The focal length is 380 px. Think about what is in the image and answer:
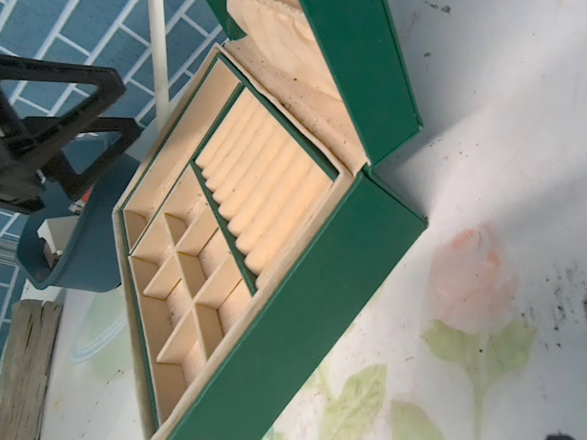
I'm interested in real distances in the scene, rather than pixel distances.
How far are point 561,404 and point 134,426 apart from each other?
0.340m

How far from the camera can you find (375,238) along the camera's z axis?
0.191 meters

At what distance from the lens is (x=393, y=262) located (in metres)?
0.203

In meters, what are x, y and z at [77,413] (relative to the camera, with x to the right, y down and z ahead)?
(-0.219, 0.191, 0.447)

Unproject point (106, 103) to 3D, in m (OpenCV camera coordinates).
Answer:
(-0.119, -0.071, 0.287)

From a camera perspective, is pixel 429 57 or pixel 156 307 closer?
pixel 429 57

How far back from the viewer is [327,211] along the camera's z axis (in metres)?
0.176

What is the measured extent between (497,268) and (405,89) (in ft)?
0.285

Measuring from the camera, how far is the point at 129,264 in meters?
0.315

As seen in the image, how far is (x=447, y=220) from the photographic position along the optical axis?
190 millimetres

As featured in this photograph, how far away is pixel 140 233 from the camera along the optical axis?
0.338 m

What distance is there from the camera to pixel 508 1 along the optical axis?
0.210 metres

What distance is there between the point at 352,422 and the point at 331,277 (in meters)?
0.072

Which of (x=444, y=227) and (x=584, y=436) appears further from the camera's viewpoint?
(x=444, y=227)

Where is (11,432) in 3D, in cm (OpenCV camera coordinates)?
(-30.5, 22.2, 48.8)

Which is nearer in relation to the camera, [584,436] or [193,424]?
[584,436]

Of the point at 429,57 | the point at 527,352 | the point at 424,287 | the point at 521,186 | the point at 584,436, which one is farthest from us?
the point at 429,57

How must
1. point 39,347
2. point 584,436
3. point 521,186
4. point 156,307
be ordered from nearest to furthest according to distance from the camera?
point 584,436
point 521,186
point 156,307
point 39,347

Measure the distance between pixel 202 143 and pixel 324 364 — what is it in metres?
0.192

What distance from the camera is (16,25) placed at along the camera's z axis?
0.540 meters

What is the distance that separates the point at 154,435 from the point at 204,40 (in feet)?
1.556

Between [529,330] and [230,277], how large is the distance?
16.7cm

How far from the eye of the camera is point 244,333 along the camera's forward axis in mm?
192
